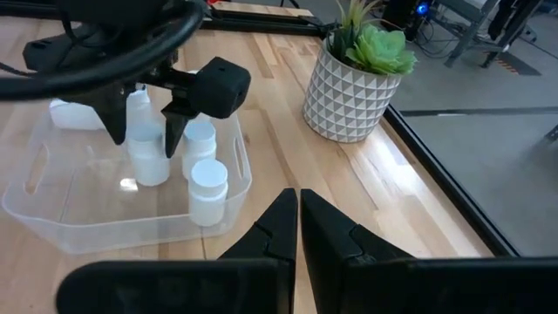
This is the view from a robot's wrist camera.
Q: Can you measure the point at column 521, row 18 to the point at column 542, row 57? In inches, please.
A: ~45.1 inches
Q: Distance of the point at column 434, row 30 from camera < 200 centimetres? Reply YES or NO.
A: NO
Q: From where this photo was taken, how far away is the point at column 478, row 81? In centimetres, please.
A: ~292.9 centimetres
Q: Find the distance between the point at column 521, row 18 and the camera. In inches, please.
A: ~120.2 inches
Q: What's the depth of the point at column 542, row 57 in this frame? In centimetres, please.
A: ~375.4 centimetres
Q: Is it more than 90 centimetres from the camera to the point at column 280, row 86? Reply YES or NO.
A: NO
